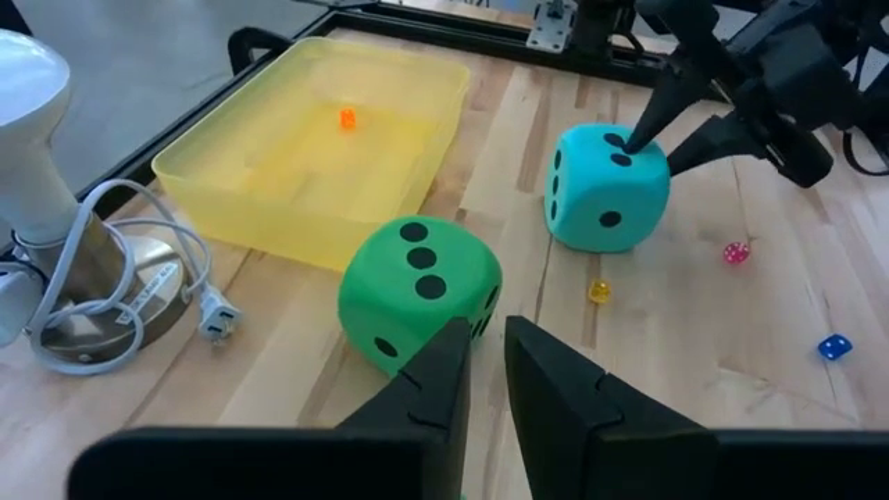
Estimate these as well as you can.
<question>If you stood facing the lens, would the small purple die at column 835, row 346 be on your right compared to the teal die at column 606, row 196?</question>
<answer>no</answer>
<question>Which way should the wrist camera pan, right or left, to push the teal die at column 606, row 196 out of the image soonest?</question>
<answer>left</answer>
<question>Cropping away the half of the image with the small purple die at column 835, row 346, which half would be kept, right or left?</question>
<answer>left</answer>
